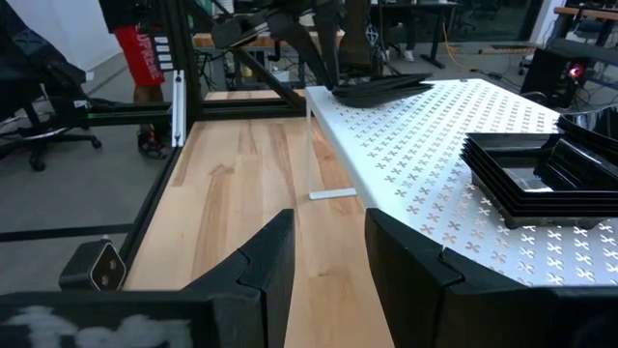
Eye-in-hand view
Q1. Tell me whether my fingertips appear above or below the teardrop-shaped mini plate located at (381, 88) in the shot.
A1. Below.

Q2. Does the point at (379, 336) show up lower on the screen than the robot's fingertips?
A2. Yes.

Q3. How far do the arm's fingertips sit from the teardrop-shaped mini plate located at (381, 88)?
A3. Approximately 0.221 m.

